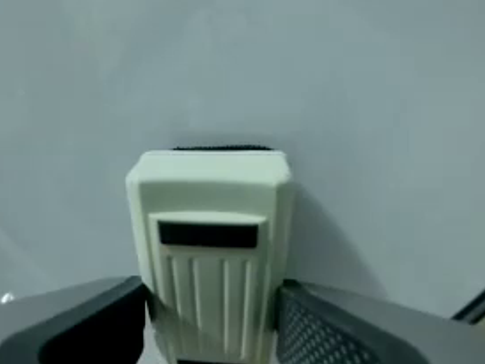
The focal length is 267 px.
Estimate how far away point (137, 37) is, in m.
0.103
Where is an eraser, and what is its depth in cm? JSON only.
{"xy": [207, 255], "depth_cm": 9.1}
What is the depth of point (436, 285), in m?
0.104
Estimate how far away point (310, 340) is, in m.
0.075
